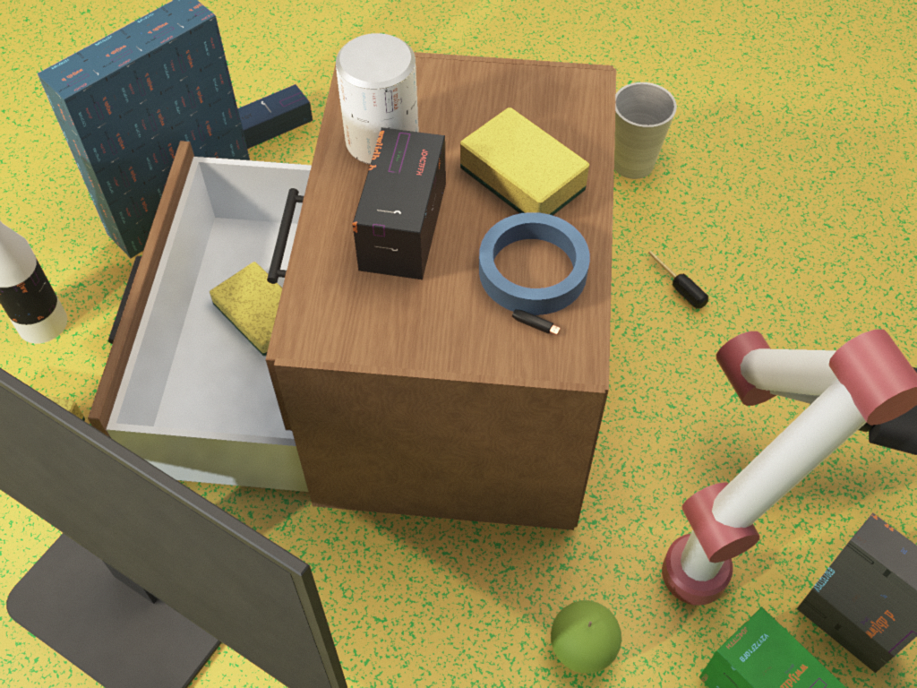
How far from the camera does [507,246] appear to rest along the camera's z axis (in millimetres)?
997

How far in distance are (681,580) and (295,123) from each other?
0.815 m

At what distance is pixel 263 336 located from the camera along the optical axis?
4.092 feet

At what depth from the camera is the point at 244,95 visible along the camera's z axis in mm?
1522

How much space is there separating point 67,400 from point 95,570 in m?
0.200

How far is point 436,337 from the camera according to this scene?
941mm

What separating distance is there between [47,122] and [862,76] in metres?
1.173

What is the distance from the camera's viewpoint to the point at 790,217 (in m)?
1.396

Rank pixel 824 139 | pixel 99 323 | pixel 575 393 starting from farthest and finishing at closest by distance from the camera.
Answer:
pixel 824 139 > pixel 99 323 > pixel 575 393

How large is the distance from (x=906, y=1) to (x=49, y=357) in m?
1.355

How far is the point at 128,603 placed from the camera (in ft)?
3.599

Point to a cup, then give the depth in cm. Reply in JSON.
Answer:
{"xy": [637, 138], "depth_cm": 135.8}

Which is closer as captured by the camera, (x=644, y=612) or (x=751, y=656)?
(x=751, y=656)

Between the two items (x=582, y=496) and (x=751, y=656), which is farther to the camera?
(x=582, y=496)

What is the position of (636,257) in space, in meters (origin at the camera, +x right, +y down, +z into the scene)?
(0.229, -0.111, 1.359)

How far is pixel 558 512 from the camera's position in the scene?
1.119 meters

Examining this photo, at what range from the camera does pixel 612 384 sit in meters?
1.254

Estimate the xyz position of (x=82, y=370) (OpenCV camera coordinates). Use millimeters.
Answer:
(-450, 32, 1265)
